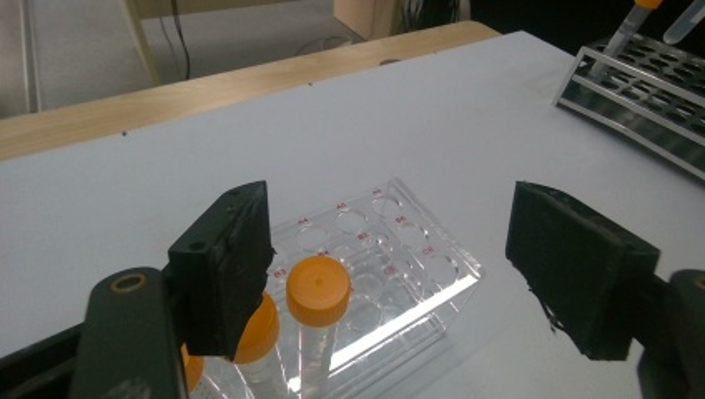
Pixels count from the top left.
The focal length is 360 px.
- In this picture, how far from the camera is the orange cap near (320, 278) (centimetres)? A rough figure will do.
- Maybe 12 centimetres.
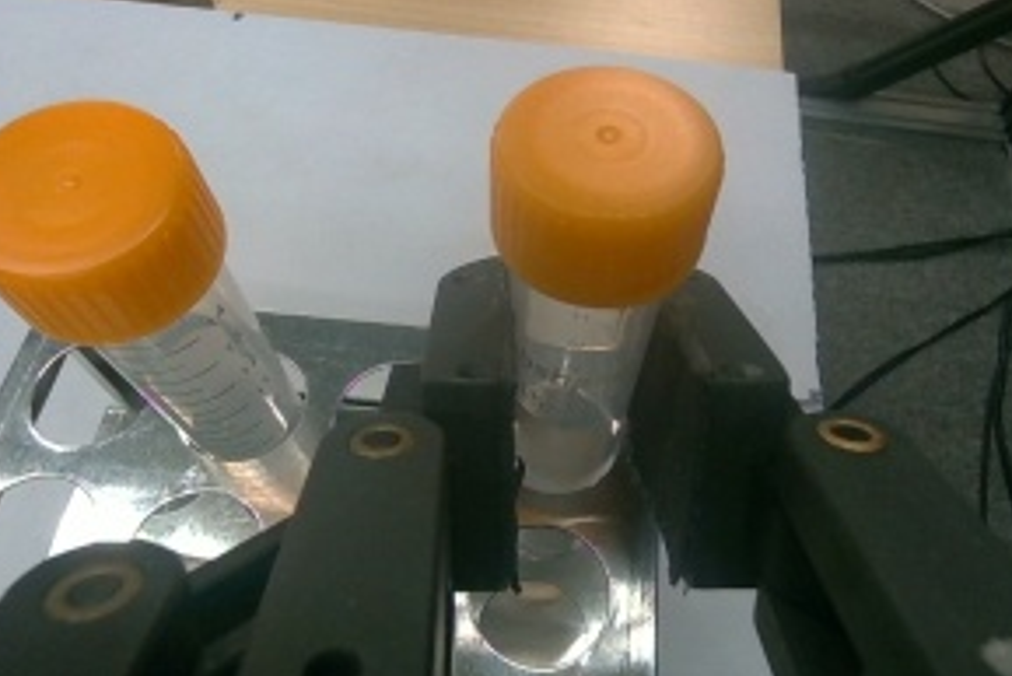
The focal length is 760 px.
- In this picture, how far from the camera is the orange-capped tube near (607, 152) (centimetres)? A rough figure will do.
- Maybe 6 centimetres.
